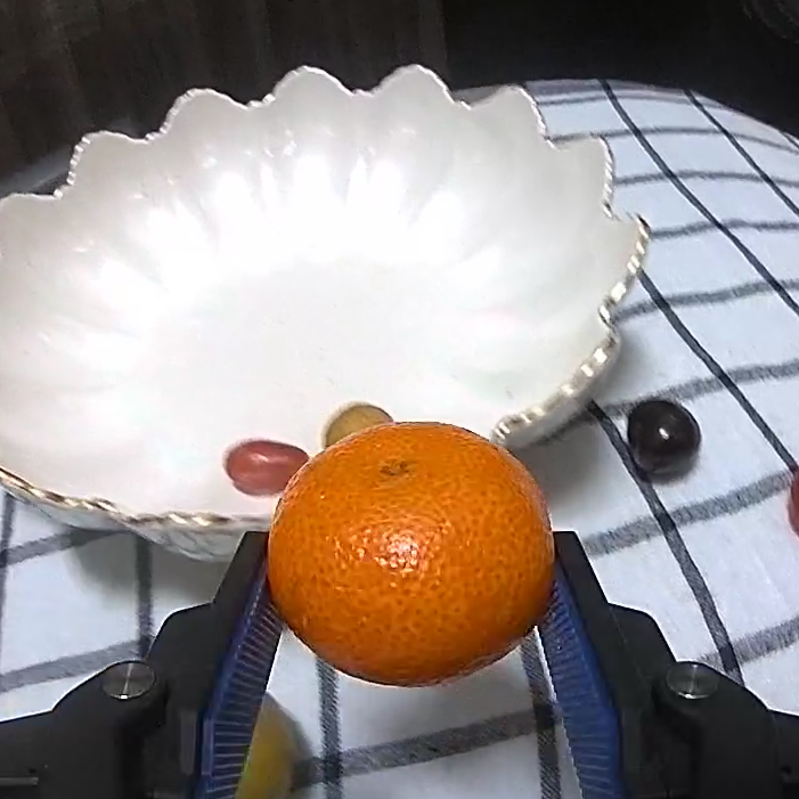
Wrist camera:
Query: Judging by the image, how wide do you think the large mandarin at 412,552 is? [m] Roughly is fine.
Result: 0.05 m
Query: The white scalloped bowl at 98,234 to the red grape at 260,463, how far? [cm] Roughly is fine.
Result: 17 cm
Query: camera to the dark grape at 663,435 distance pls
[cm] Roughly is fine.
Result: 23 cm
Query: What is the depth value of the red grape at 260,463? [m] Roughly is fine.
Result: 0.24 m
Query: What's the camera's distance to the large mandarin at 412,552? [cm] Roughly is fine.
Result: 10 cm
